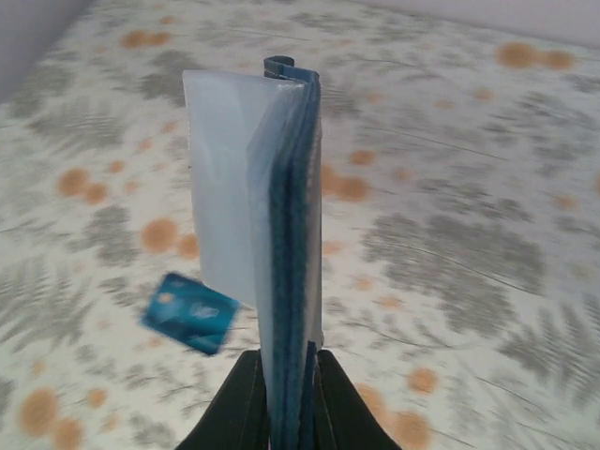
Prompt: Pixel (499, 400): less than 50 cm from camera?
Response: Yes

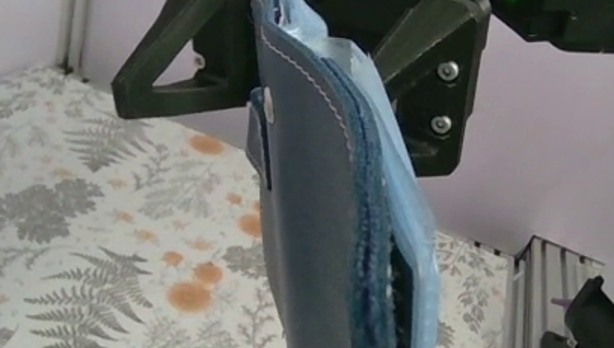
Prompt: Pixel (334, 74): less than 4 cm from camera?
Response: No

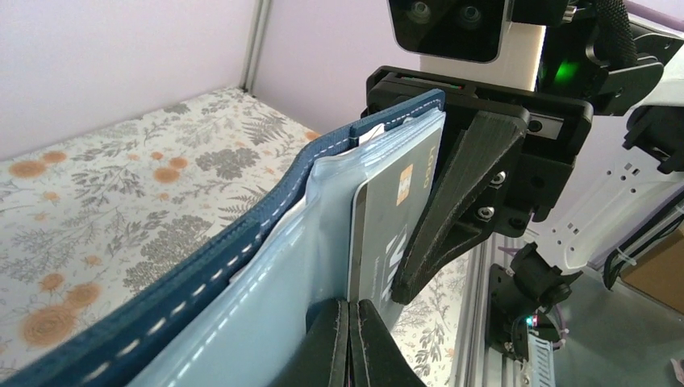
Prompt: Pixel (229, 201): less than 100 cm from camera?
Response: Yes

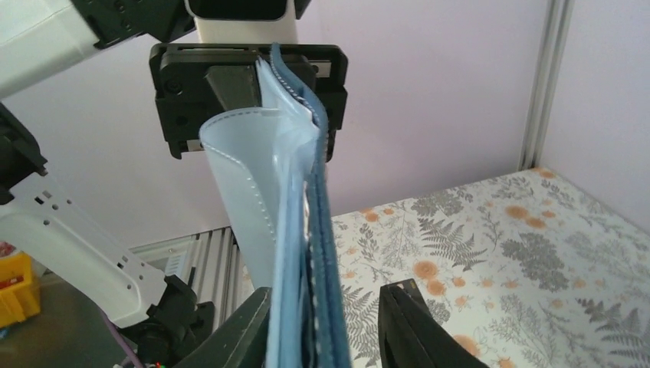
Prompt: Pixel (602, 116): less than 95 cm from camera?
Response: Yes

